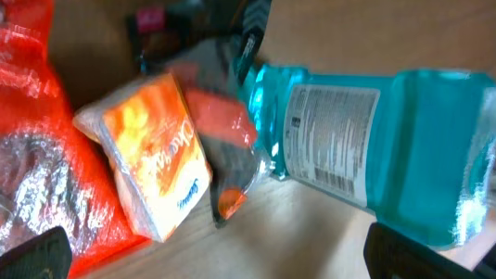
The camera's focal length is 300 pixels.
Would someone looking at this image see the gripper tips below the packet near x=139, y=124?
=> yes
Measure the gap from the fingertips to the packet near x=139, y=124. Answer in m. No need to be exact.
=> 0.07 m
